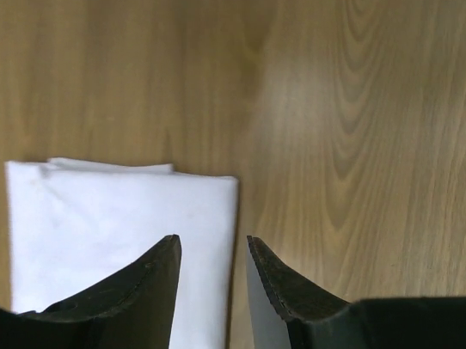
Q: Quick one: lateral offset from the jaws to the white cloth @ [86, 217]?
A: left 10.7 cm
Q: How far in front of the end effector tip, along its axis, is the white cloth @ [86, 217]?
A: 8.3 cm
